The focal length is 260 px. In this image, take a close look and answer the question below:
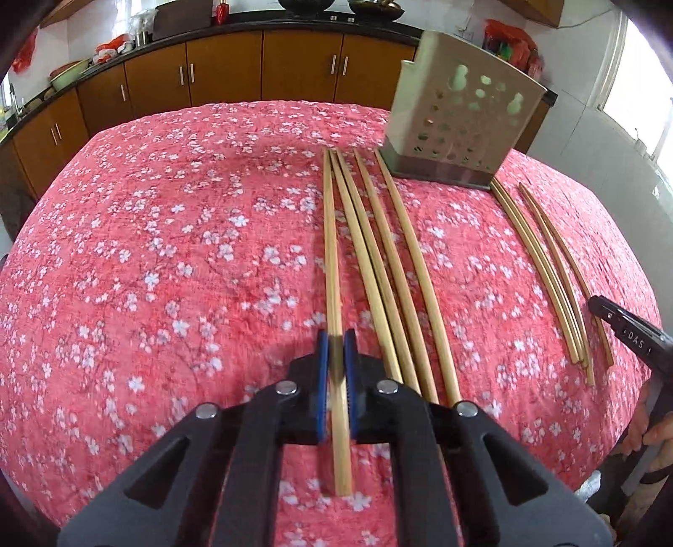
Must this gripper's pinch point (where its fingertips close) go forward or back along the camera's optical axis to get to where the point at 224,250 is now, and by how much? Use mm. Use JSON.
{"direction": "forward", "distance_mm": 27}

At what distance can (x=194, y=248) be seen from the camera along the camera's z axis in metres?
0.154

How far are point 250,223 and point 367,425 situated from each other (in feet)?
0.495

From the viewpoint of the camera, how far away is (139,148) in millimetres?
223

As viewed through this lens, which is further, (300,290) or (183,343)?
(300,290)

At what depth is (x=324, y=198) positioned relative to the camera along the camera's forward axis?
0.641 ft

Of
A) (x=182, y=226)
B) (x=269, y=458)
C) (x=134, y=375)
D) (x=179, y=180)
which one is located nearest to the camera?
(x=269, y=458)

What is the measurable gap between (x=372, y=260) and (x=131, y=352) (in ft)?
0.526

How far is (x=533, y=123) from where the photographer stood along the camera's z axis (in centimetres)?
125.4

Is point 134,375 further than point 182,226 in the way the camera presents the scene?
No

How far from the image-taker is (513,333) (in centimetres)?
15.1

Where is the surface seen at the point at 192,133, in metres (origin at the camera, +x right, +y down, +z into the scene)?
(-0.176, -0.174, 0.246)

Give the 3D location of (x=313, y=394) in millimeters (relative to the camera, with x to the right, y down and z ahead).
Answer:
(-7, 39, 78)

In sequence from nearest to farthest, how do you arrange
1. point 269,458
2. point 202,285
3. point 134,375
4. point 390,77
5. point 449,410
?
point 269,458 < point 449,410 < point 134,375 < point 202,285 < point 390,77

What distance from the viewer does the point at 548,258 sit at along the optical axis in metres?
0.199

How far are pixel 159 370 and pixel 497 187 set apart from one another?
1.195 feet

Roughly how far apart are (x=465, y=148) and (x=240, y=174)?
213 millimetres

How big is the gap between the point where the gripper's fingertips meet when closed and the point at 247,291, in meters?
0.059

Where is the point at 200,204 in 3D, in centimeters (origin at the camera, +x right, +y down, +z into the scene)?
(-10.7, -5.5, 17.8)

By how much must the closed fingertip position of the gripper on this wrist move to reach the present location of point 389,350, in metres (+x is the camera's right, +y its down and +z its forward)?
(0.029, 0.005, 0.000)

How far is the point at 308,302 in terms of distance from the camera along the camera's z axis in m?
0.146

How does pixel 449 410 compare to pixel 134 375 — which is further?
pixel 134 375

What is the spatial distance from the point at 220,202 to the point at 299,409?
16.6 centimetres

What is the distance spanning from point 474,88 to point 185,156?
0.283 meters

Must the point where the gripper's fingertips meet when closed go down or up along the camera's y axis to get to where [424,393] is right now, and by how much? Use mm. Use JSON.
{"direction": "down", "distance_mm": 27}

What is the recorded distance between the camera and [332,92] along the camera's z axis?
1.129 m

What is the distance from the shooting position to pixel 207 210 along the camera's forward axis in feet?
0.575
